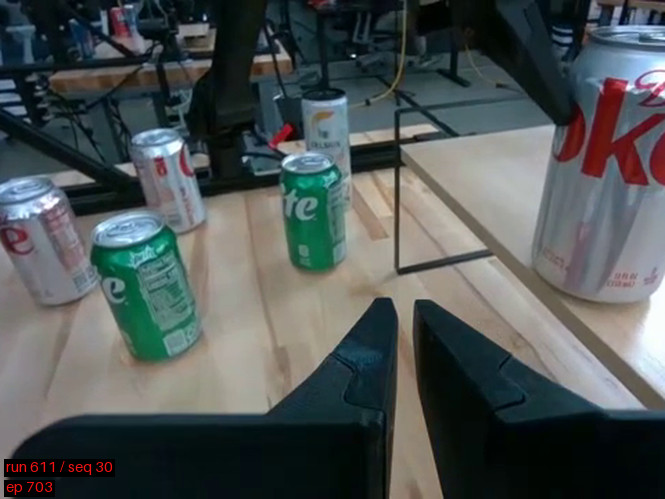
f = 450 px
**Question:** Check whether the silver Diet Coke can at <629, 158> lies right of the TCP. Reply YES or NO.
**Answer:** YES.

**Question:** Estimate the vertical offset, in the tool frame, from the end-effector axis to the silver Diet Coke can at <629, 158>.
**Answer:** 2.5cm up.

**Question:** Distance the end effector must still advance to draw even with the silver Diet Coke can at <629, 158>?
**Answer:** 9.3cm.

